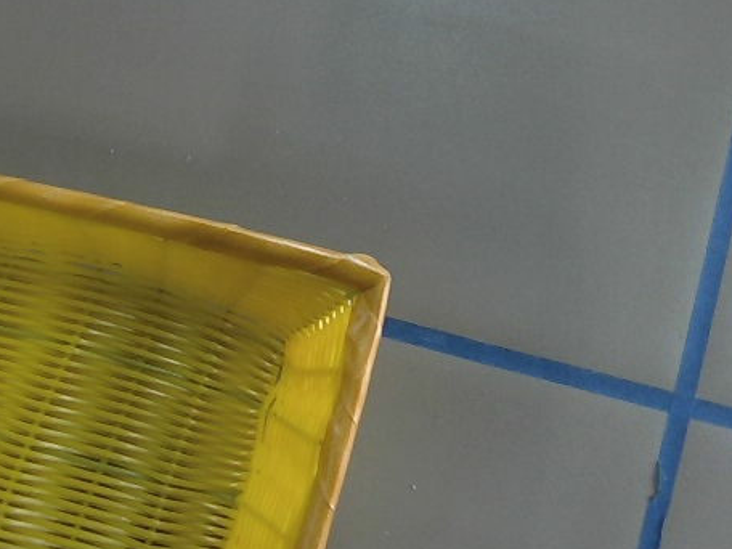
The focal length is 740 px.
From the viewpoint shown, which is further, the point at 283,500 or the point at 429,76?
the point at 429,76

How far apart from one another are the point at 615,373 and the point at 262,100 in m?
0.22

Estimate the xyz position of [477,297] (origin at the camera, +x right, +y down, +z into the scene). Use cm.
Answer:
(5.4, 1.1, 36.5)

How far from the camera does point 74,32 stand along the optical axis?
36.5 centimetres

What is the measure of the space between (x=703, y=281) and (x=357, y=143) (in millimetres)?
182

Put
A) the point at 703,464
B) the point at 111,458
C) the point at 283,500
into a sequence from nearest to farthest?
1. the point at 283,500
2. the point at 111,458
3. the point at 703,464

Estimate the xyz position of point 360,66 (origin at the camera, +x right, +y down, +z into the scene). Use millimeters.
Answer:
(-3, -105, 370)

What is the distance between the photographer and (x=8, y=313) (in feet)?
1.13

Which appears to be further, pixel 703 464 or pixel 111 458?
pixel 703 464

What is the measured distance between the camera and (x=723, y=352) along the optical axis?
36.9cm

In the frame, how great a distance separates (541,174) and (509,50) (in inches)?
2.55

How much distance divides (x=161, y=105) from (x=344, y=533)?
0.23 metres

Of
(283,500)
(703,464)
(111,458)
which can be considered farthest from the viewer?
(703,464)

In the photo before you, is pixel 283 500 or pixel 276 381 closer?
pixel 283 500

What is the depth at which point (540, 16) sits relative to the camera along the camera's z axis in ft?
1.23

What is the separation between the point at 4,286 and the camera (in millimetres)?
344

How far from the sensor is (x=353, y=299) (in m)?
0.30

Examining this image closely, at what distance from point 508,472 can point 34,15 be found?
326 mm

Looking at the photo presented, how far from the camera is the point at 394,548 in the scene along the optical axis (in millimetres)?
355

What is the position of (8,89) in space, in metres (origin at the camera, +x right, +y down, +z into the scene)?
(-0.179, -0.093, 0.362)

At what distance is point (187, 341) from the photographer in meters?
0.35

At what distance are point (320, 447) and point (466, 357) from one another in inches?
3.82

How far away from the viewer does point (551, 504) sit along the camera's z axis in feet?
1.18
